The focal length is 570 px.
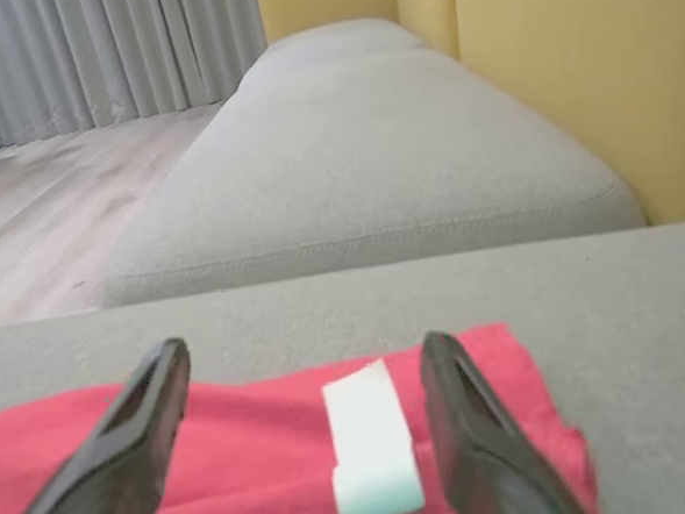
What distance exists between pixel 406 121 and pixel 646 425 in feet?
1.96

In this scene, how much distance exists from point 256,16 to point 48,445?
11.528ft

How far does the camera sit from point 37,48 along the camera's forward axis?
339.1 centimetres

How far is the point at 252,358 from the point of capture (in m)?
0.29

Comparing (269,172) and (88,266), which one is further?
(88,266)

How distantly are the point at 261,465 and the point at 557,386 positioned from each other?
0.13m

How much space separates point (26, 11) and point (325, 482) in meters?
3.94

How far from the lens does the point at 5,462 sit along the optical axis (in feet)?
0.69

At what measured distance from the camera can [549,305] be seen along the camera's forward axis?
0.995 ft

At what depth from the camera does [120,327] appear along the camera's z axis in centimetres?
36.7

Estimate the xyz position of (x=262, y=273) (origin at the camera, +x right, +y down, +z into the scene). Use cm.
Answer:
(-7.7, 1.6, 54.5)

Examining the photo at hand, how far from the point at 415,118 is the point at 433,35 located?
98.0cm

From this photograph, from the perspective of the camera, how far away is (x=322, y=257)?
54.2cm

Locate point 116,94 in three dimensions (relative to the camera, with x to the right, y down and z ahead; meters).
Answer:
(-1.390, -0.998, 3.525)

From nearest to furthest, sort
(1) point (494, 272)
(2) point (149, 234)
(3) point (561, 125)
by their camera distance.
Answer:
(1) point (494, 272) → (2) point (149, 234) → (3) point (561, 125)

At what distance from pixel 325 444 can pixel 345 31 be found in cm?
212.7

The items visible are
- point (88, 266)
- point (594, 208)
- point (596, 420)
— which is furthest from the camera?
point (88, 266)

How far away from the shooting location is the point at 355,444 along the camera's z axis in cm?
18.3

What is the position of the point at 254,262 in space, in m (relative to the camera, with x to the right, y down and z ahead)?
(-0.085, 0.005, 0.546)

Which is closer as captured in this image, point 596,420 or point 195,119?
point 596,420

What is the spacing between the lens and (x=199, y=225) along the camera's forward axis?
1.937 feet

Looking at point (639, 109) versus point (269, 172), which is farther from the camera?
point (269, 172)

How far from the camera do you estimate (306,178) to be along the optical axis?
0.63 m
